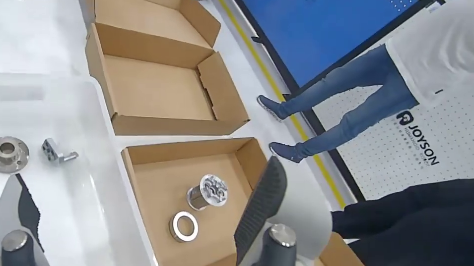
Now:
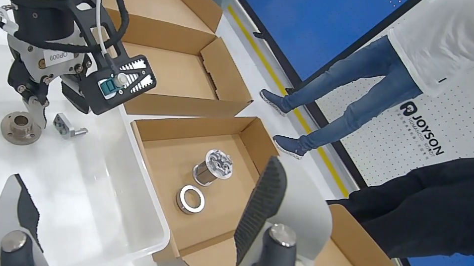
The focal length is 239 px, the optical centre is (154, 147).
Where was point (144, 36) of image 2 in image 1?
[139, 51]
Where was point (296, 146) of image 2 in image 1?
[292, 154]
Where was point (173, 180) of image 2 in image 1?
[166, 205]
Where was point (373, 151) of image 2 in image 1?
[369, 159]
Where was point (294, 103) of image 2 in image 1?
[290, 110]
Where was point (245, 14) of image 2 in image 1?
[243, 17]
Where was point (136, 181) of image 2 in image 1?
[126, 215]
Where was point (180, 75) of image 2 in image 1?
[176, 90]
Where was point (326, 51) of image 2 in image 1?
[324, 58]
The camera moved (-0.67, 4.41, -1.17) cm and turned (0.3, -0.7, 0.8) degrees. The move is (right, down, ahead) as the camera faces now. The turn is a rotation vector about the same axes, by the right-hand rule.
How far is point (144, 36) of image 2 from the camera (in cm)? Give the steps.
Same point in image 1: (139, 51)
Lens distortion: small
Without the rotation = (139, 51) rotated by (-0.3, 0.7, -0.8) degrees = (141, 53)
Disparity in y = 53 - 36 = 17 px
Pixels from centre = 53 - 147 = -94 px
Depth = (focal length * move down - pixels from centre * move ahead) / disparity = (239 * 4.41 - (-94) * (-1.17)) / 17 = (1053.99 - 109.98) / 17 = 944.01 / 17 = 55.5 cm
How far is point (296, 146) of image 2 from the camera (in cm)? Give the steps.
Same point in image 1: (292, 154)
Lens distortion: small
Without the rotation = (292, 154) rotated by (-0.3, 0.7, -0.8) degrees = (296, 153)
Disparity in y = 153 - 146 = 7 px, too small to triangulate
Estimated depth ≈ 164.6 cm
